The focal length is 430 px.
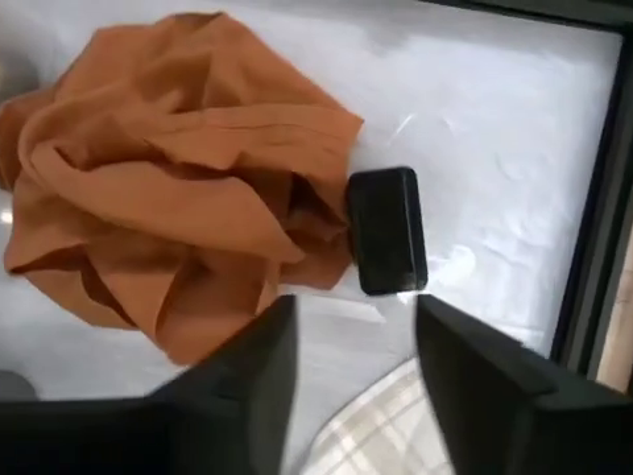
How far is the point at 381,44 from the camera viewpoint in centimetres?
26.7

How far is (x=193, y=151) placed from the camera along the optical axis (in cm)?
22.7

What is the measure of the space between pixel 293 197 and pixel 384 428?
0.524 ft

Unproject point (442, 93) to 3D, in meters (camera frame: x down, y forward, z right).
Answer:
(-0.091, 0.268, 0.079)

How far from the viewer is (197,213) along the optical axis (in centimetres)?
21.2

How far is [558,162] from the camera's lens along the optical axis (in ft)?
0.882

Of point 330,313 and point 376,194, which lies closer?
point 376,194

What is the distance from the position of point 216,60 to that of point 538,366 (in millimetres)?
226

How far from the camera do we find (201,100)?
0.245 m

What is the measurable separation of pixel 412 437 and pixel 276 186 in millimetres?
179

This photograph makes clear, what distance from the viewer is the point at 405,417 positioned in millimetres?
274

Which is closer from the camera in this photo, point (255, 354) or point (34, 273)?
point (255, 354)

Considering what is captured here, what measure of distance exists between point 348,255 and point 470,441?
189 mm

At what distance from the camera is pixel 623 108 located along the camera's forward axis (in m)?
0.258

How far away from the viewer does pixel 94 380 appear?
0.288 meters

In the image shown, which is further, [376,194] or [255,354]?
[376,194]

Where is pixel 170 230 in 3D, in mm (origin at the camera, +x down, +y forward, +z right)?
(-4, 209, -71)

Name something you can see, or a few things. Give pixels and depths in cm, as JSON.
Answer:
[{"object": "orange cloth", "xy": [176, 172], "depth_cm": 22.9}]
